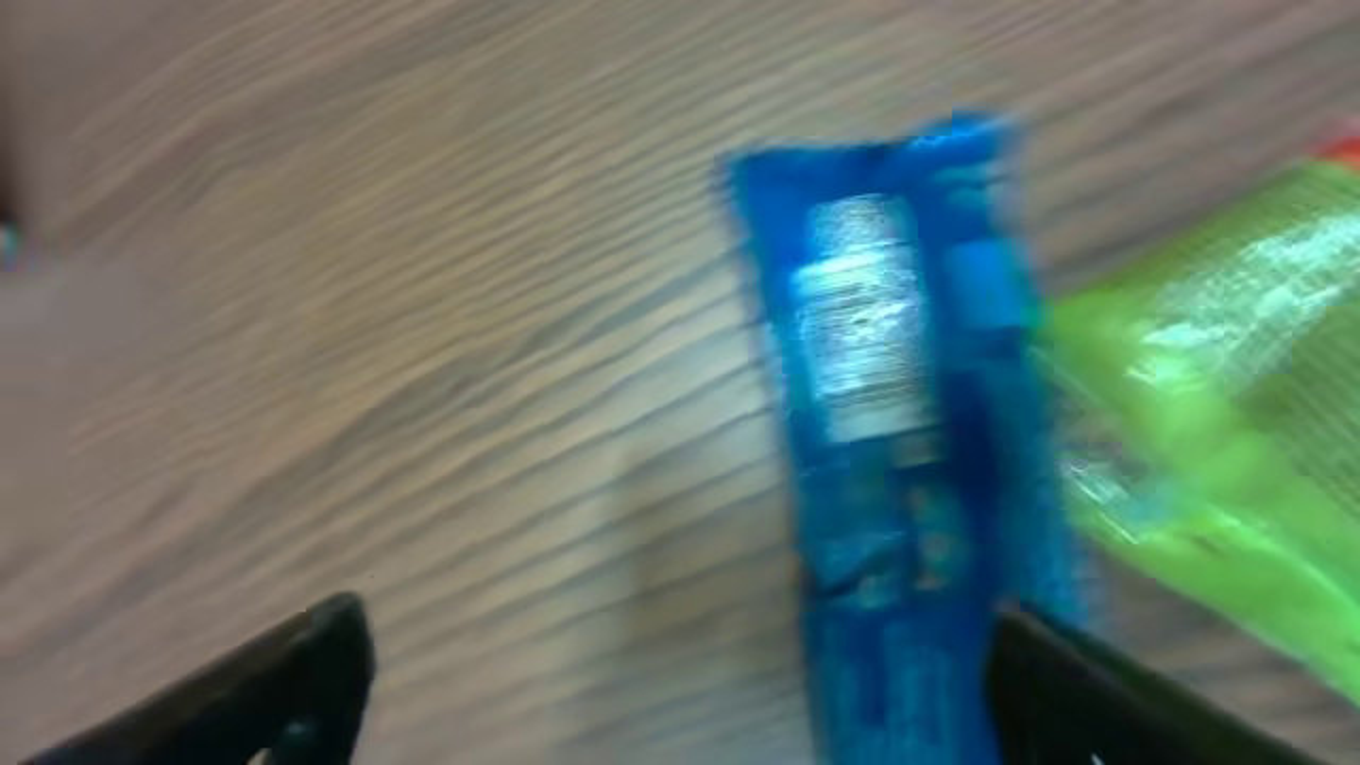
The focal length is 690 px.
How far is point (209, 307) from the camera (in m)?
0.20
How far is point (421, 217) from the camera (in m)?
0.19
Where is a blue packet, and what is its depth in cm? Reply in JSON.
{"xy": [899, 304], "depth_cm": 13.0}
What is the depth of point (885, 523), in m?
0.13
